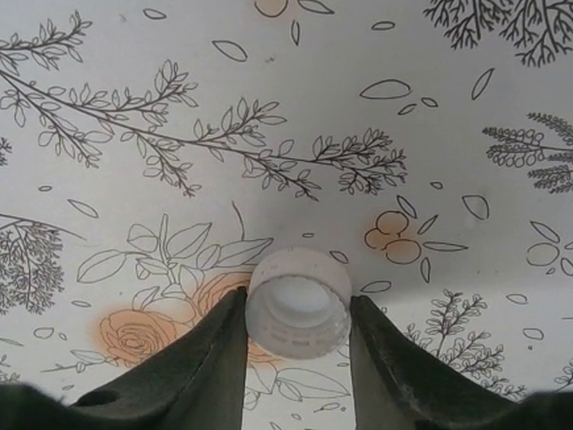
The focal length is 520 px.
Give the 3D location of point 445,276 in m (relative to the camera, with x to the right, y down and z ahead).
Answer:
(0.045, 0.017, 0.143)

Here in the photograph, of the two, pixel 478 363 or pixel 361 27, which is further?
pixel 478 363

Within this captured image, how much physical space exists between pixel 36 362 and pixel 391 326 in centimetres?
13.7

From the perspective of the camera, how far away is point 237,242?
0.477 feet

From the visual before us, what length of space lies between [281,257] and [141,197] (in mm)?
41

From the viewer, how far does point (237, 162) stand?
13.2 centimetres

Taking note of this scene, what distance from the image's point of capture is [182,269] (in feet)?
0.503

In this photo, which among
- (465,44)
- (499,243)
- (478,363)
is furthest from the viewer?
(478,363)

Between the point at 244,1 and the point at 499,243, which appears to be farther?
the point at 499,243

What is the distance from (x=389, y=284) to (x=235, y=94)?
0.222 ft

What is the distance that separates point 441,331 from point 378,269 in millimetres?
31

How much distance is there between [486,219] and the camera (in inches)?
5.18

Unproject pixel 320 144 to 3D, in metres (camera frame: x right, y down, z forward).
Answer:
(0.008, -0.017, 0.127)

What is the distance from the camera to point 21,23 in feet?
0.396

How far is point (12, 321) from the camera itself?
175 mm

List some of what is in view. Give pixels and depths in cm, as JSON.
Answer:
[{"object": "small white bottle cap", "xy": [298, 301], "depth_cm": 14.1}]

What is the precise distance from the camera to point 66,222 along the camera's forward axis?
150mm

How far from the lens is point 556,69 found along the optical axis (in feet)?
0.362
